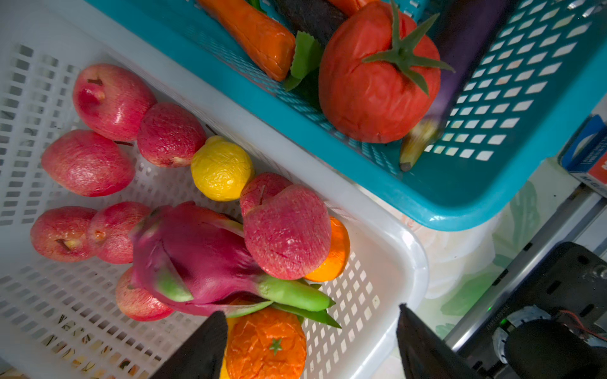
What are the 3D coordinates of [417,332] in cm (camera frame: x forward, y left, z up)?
(7.6, -3.9, -4.5)

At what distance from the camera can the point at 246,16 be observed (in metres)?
0.179

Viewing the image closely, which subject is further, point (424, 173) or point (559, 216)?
point (559, 216)

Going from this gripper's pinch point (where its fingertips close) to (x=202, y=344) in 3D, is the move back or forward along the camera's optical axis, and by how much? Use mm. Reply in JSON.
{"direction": "back", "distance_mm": 21}

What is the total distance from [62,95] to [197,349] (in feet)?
0.845

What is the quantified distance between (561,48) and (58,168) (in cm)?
36.5

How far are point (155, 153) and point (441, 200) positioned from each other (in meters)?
0.221

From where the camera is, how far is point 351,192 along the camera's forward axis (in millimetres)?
123

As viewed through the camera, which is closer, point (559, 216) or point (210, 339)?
point (210, 339)

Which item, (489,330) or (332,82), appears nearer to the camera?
(332,82)

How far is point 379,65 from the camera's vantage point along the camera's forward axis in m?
0.114

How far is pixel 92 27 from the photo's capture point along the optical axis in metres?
0.124

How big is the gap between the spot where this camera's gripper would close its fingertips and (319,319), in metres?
0.092

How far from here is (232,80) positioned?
0.121m

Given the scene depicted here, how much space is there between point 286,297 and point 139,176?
215 millimetres

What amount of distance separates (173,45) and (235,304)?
17.2 centimetres

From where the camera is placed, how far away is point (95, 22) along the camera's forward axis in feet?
0.403

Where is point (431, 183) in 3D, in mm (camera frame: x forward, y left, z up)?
(146, -84, 9)

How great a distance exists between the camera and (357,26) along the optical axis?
0.113 metres

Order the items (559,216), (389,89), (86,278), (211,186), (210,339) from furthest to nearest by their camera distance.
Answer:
(86,278)
(559,216)
(211,186)
(389,89)
(210,339)

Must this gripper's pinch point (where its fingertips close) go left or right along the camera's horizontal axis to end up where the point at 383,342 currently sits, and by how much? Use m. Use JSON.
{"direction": "right", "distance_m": 0.050}

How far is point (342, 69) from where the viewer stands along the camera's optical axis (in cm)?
11.9

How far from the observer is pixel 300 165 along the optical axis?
12.4 centimetres

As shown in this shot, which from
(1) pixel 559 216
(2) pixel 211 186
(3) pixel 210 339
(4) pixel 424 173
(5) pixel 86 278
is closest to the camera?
(3) pixel 210 339

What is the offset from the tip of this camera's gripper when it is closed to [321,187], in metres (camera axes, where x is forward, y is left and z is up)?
(0.031, -0.009, 0.056)

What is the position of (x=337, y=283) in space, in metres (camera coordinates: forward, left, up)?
(0.205, -0.028, -0.077)

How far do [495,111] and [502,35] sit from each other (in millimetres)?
78
